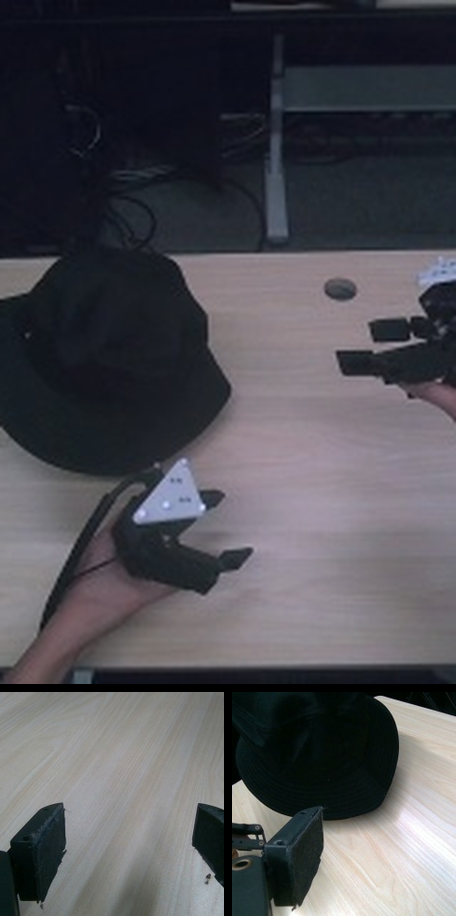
What's the depth of the point at 268,804 in this frame? Use cm. Answer in a sentence.
The camera is separated from the point at 268,804 by 33.6 cm.

What's the depth of the black fabric bucket hat located at 313,752 in this frame? Use cm. Answer in a sentence.
The camera is separated from the black fabric bucket hat located at 313,752 by 23.6 cm.

What's the depth of the point at 328,896 in this frame? Use cm. Answer in a sentence.
The camera is separated from the point at 328,896 by 28.0 cm.

